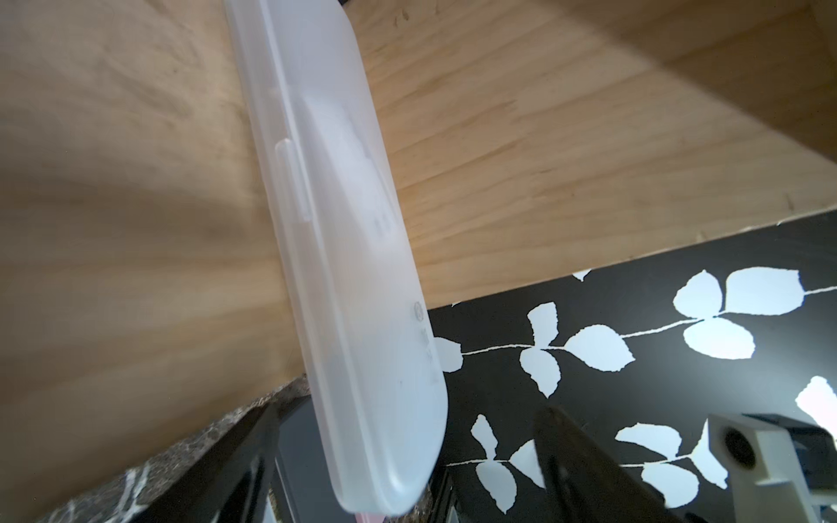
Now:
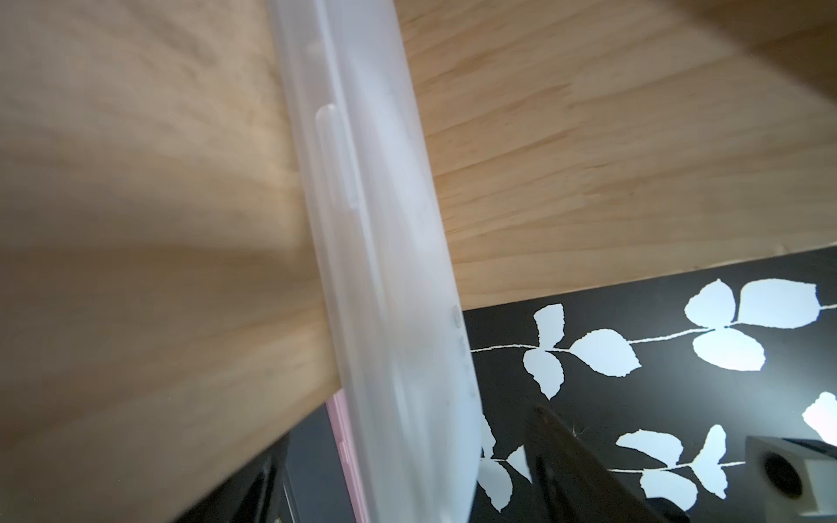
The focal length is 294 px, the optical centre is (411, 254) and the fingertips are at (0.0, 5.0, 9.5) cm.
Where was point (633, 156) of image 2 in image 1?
[572, 161]
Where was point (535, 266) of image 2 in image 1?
[495, 263]
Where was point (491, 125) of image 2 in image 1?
[450, 139]
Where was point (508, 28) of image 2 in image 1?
[460, 53]
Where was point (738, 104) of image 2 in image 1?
[657, 111]
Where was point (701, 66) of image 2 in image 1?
[624, 81]
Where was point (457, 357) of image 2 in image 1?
[419, 347]
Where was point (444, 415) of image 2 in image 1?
[404, 398]
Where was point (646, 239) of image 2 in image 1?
[588, 233]
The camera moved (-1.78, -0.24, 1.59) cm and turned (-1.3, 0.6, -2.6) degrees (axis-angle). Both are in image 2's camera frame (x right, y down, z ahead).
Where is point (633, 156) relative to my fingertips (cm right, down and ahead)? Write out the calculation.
Match in image 1: (572, 161)
Lens distortion: small
With the camera's turn undone = (572, 161) rotated by (1.3, -0.6, 2.6) degrees = (573, 162)
Parallax in x = 573 − 633 = -60 px
Pixels from centre = 573 − 411 = 162 px
Depth = (focal length × move right − pixels from centre × move ahead) / parallax = (294 × (-1.78) − 162 × 1.59) / (-60) = (-523.32 − 257.58) / (-60) = -780.9 / (-60) = 13.0 cm
Right of the camera ≈ 9.9 cm
Down from the camera ≈ -4.0 cm
Offset = (right, down, depth) − fingertips = (9.9, -4.0, 13.0) − (0.0, 5.0, 9.5) = (9.9, -9.0, 3.5) cm
Is that point where the fingertips would close? no
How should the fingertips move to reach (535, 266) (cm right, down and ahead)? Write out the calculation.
Match in image 1: (495, 263)
Lens distortion: small
With the camera's turn undone = (495, 263) rotated by (1.3, -0.6, 2.6) degrees = (491, 260)
Parallax in x = 491 − 535 = -44 px
Pixels from centre = 491 − 411 = 80 px
Depth = (focal length × move right − pixels from centre × move ahead) / parallax = (294 × (-1.78) − 80 × 1.59) / (-44) = (-523.32 − 127.2) / (-44) = -650.52 / (-44) = 14.8 cm
Right of the camera = (x − centre x) × depth / focal length = (535 − 411) × 14.8 / 294 = 6.2 cm
Down from the camera = (y − centre y) × depth / focal length = (266 − 254) × 14.8 / 294 = 0.6 cm
Offset = (right, down, depth) − fingertips = (6.2, 0.6, 14.8) − (0.0, 5.0, 9.5) = (6.2, -4.4, 5.3) cm
Is that point where the fingertips would close? no
